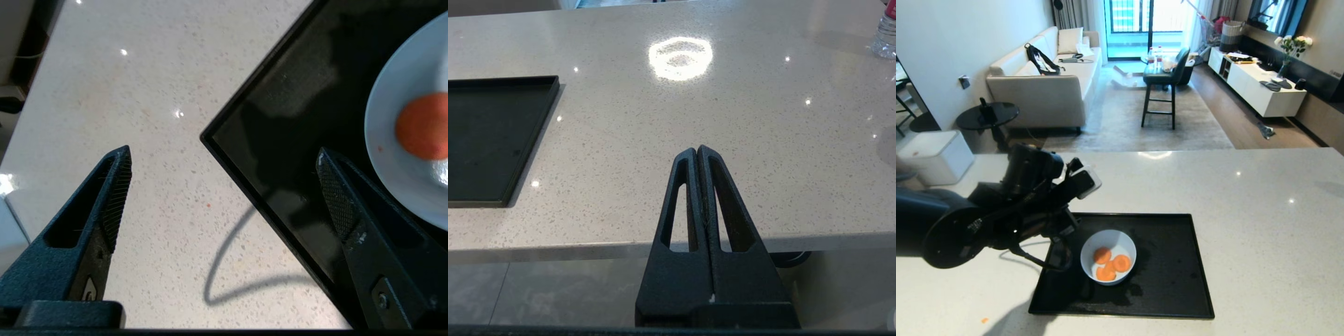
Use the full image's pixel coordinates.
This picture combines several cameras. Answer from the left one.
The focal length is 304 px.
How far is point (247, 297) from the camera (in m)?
0.30
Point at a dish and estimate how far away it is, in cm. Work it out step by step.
Position in the image: (390, 177)
Opposite edges: (430, 21), (430, 223)
Apparent span = 223 - 21 = 202 px
Actual span ~ 10.9 cm
Depth = focal length * actual span / apparent span = 304 * 10.9 / 202 = 16.4 cm
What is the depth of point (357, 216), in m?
0.09
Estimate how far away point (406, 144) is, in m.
0.19
